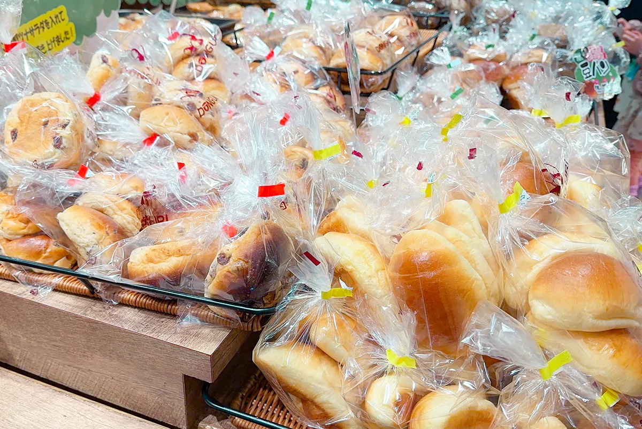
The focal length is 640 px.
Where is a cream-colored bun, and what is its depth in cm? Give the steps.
Position in the image: (436, 287)
Opposite edges: (415, 231), (456, 351)
Size in the image = sqrt((456 - 415)^2 + (351 - 231)^2) = 127 px
Actual size: about 11.0 cm
Distance from the camera = focal length * actual size / size in the image = 640 * 11.0 / 127 = 55.4 cm
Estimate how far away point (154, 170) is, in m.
0.74
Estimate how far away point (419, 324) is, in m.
0.56
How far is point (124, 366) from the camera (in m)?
0.65
